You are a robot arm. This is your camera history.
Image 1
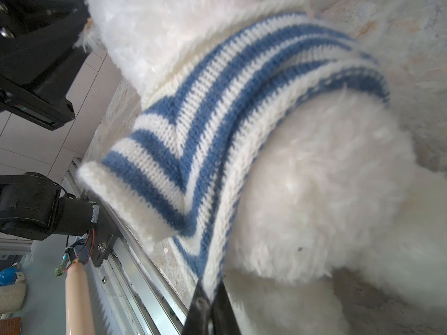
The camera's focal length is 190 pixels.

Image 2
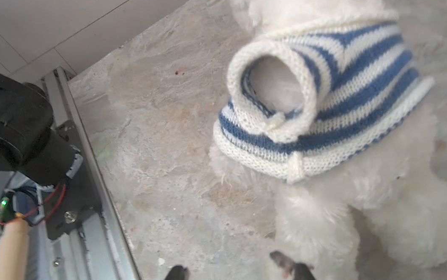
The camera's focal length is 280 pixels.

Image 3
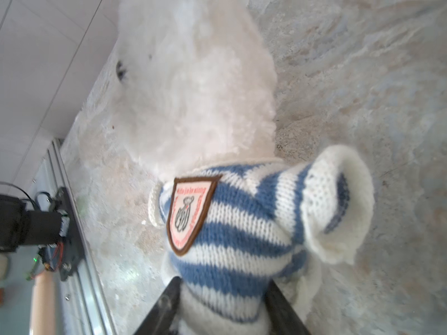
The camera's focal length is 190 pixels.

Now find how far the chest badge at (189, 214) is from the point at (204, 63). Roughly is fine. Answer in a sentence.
The segment joining the point at (204, 63) and the chest badge at (189, 214) has a length of 7 centimetres.
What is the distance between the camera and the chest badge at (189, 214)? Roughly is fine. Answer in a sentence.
In this image, the depth of the chest badge at (189, 214) is roughly 8 centimetres.
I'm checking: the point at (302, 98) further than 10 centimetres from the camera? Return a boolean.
True
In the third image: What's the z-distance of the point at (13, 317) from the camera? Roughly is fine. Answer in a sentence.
The distance between the lens and the point at (13, 317) is 41 centimetres.
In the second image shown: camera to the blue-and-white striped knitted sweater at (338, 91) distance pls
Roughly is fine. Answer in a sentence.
The distance from the camera to the blue-and-white striped knitted sweater at (338, 91) comes out to 14 centimetres.
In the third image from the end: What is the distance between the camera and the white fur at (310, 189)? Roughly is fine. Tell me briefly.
The depth of the white fur at (310, 189) is 6 centimetres.
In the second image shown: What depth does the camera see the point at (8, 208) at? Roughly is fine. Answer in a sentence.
The camera is separated from the point at (8, 208) by 40 centimetres.
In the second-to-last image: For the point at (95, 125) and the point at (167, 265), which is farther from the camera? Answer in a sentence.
Of the point at (95, 125) and the point at (167, 265), the one sitting further away is the point at (95, 125).
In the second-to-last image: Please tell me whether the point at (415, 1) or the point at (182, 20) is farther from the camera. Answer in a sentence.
Of the point at (415, 1) and the point at (182, 20), the one farther from the camera is the point at (182, 20).
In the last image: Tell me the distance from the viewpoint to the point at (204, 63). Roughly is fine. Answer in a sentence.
Seen from the camera, the point at (204, 63) lies at a depth of 10 centimetres.
